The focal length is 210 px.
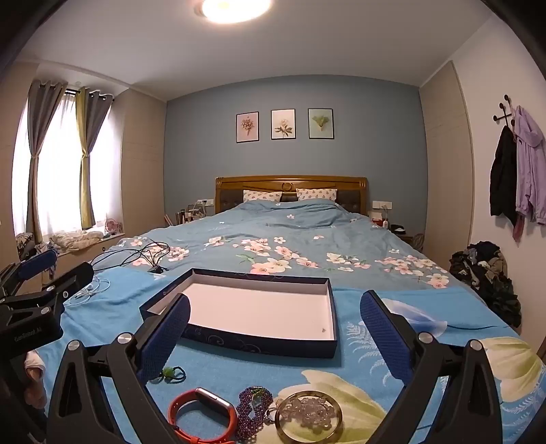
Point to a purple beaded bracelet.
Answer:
[254, 410]

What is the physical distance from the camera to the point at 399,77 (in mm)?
1683

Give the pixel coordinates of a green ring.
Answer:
[172, 373]

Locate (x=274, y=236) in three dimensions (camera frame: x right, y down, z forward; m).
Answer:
(0.000, 0.001, 1.091)

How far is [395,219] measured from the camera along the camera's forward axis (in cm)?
224.4

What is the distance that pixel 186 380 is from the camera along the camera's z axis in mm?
185

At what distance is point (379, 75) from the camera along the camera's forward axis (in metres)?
1.778

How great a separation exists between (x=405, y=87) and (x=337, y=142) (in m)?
1.351

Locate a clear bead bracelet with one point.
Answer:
(312, 413)

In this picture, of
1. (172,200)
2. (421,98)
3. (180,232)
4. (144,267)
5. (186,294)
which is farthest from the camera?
(172,200)

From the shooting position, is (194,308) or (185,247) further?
(185,247)

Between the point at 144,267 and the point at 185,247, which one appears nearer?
the point at 144,267

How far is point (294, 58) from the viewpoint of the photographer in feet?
5.547

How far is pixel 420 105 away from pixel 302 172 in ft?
6.245

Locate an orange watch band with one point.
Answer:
(201,414)

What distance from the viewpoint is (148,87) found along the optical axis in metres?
1.875

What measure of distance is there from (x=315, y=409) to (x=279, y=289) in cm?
27.0

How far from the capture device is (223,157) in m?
2.500

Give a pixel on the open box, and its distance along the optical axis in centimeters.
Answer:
(238, 341), 24.3 centimeters

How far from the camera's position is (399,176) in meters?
2.119

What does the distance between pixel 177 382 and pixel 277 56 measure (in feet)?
8.561

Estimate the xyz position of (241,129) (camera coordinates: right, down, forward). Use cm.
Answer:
(-41.6, -135.1, 237.5)
